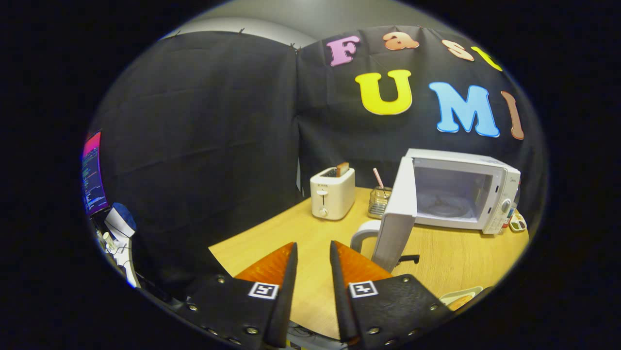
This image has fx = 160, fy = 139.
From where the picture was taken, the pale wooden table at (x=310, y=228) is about 49 cm away.
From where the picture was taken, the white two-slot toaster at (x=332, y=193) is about 49 cm away.
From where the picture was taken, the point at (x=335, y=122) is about 86 cm away.
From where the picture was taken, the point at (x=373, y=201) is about 53 cm away.
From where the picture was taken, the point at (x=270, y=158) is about 89 cm away.
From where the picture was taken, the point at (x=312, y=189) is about 52 cm away.
